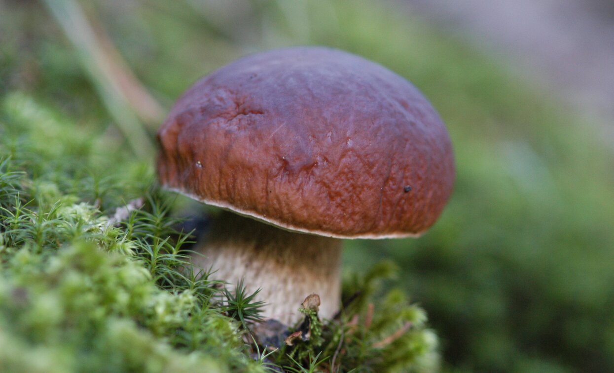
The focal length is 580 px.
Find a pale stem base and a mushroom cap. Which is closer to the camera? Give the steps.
Pale stem base: at (273, 264), depth: about 14.1 cm
Mushroom cap: at (309, 145), depth: about 11.9 cm
Comparison: 11.9 < 14.1
Closer: mushroom cap
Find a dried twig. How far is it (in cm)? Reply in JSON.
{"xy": [392, 337], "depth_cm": 14.9}
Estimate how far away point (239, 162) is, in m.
0.120
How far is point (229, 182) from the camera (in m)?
0.121
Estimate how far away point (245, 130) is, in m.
0.121
